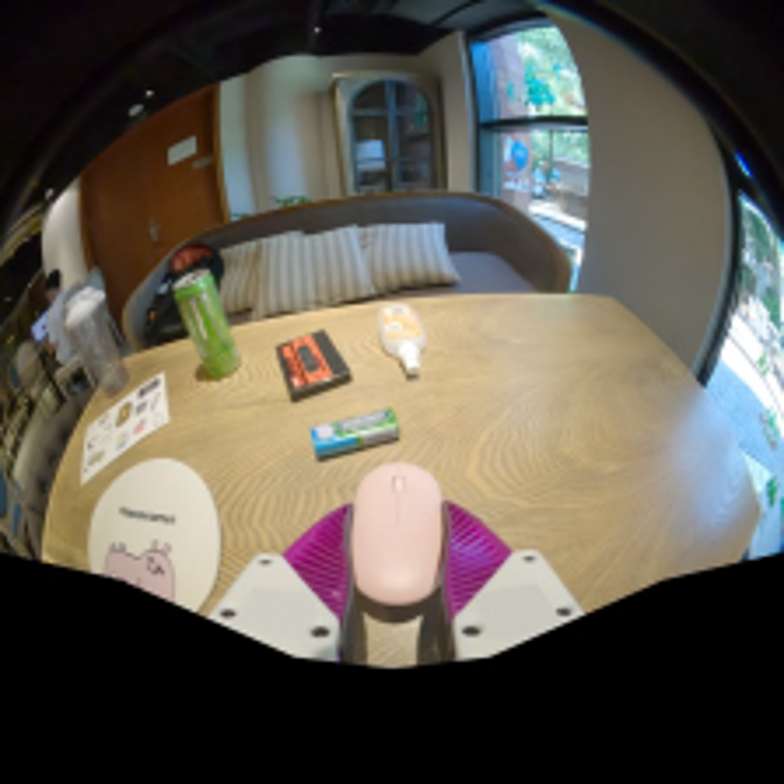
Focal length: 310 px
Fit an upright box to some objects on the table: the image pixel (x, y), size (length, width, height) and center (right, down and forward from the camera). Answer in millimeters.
1. green blue battery pack: [334, 439], [79, 27, 23], [-34, 42, 287] mm

